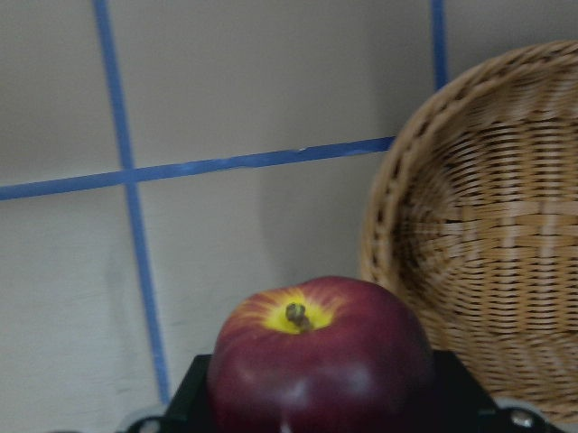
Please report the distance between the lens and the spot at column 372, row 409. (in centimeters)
Estimated at 12.3 cm.

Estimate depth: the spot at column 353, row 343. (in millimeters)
The depth is 132 mm.

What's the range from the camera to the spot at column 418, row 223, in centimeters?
Somewhere near 31.5 cm.

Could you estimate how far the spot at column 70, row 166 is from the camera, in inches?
Roughly 12.0 in.

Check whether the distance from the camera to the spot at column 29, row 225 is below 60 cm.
Yes

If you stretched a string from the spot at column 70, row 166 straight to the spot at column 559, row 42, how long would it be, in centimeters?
I'd say 33.2 cm.

